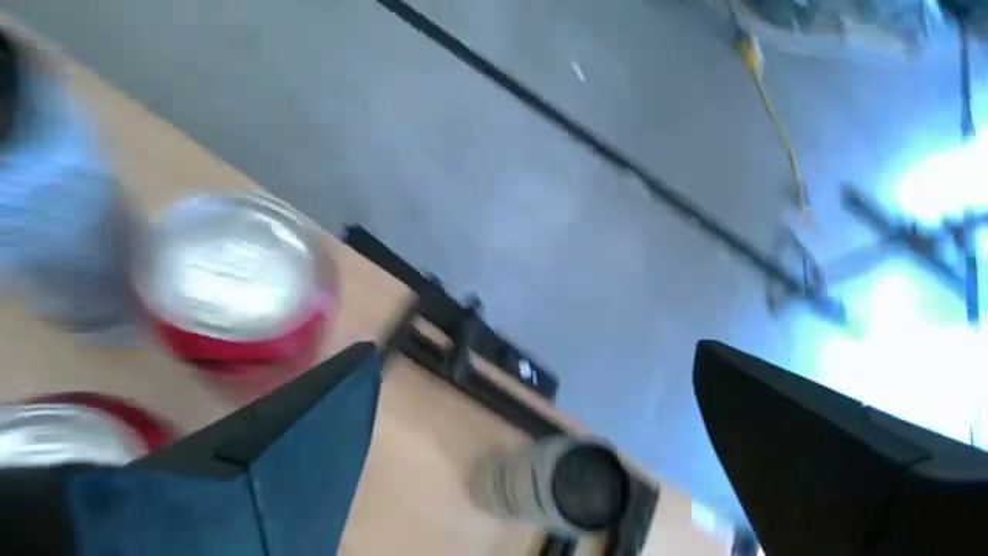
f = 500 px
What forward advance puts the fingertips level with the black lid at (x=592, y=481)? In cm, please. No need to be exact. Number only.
17
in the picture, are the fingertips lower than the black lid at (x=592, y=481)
no
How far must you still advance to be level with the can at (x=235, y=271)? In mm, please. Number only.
57
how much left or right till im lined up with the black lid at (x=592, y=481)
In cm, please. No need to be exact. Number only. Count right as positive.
5
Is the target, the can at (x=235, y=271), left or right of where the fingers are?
left
